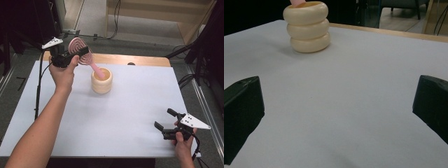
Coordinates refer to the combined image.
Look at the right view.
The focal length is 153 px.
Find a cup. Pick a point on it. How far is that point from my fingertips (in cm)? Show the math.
Where the fingertips would meet: at (339, 92), depth ≈ 11.2 cm
Cup: at (308, 27), depth ≈ 32.8 cm
Forward = object depth - fingertip depth = 32.8 - 11.2 = 21.6 cm
Right of the fingertips ≈ -5.0 cm
Down from the fingertips ≈ -12.8 cm
Straight-line distance = √(forward² + right² + down²) = √(21.6² + (-5.0)² + (-12.8)²) = 25.6 cm
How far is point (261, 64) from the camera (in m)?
0.338
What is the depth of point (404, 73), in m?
0.258
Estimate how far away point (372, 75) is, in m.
0.261
